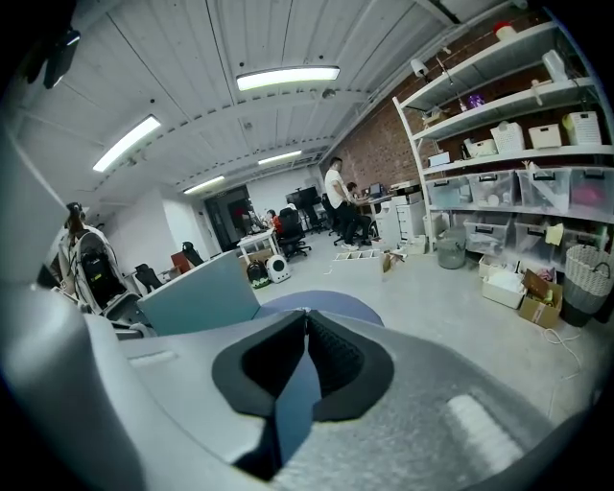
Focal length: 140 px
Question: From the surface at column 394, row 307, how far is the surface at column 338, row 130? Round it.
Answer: 4.49 metres

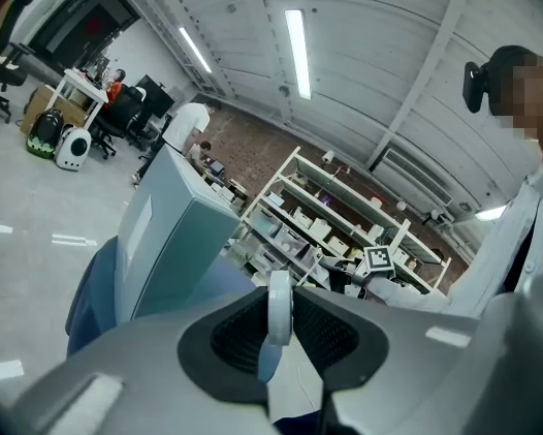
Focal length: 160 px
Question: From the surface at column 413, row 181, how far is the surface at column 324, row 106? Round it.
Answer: 1.97 metres

